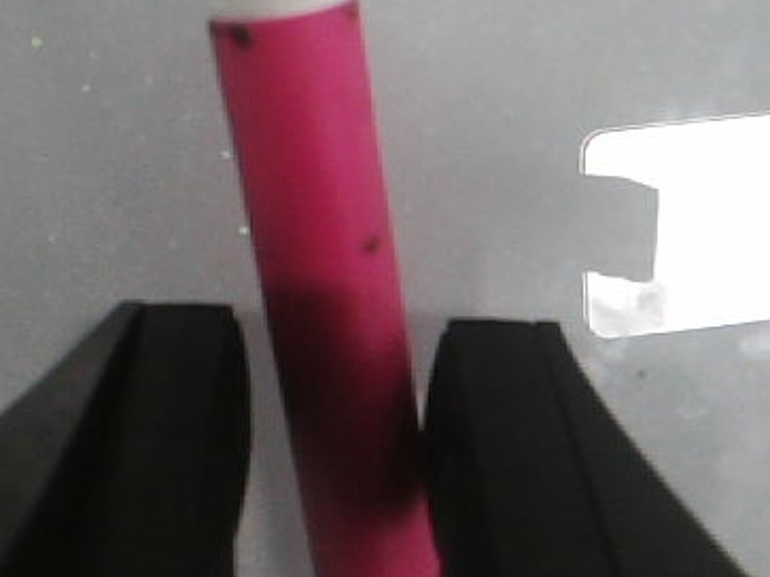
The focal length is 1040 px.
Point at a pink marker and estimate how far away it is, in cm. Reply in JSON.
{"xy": [287, 20], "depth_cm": 9.5}
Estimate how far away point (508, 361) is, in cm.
10.4
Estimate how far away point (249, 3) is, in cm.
9.6
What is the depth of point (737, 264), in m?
0.12
